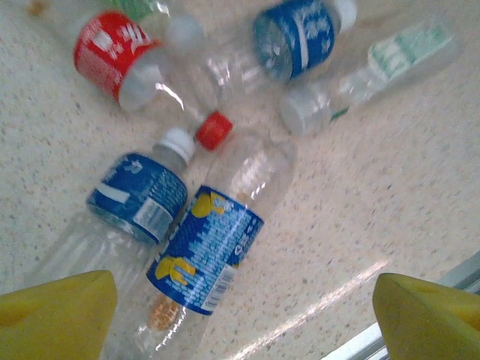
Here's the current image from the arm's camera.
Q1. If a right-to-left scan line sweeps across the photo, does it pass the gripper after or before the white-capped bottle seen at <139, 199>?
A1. before

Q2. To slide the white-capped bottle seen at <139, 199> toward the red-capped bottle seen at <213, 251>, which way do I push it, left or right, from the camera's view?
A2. right

